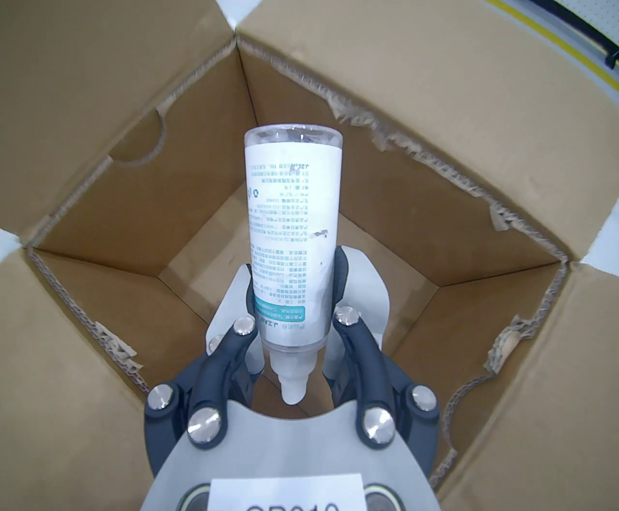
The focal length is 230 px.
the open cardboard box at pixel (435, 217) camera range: 19.1 cm.
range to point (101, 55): 13.6 cm.
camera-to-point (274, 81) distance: 18.7 cm.
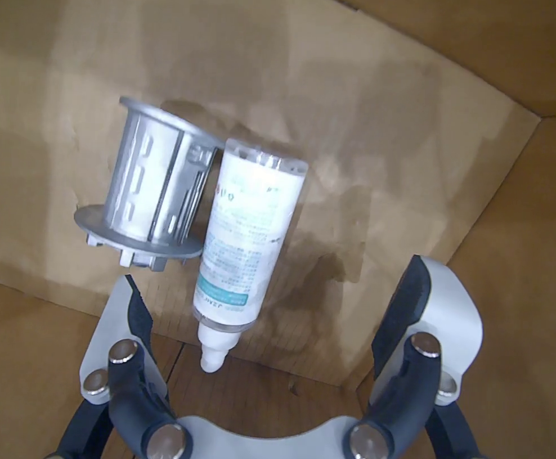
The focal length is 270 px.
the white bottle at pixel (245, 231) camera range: 12.2 cm.
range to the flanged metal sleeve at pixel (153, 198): 11.1 cm.
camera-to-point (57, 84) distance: 13.7 cm.
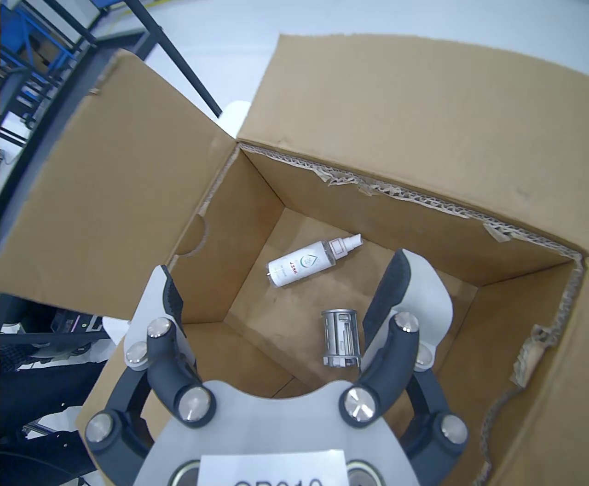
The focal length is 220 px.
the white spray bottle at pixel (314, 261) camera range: 30.1 cm.
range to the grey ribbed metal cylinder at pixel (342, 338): 25.5 cm.
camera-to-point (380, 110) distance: 18.1 cm.
